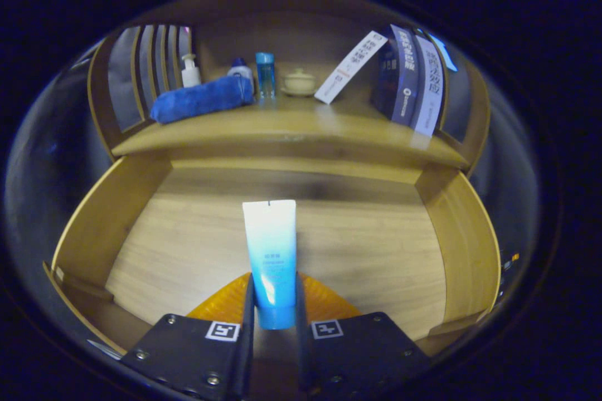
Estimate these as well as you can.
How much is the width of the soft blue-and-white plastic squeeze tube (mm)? About 32 millimetres, judging by the image.
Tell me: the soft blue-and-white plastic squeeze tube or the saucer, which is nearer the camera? Looks like the soft blue-and-white plastic squeeze tube.
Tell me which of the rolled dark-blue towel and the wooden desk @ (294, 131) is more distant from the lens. The rolled dark-blue towel, it's more distant.
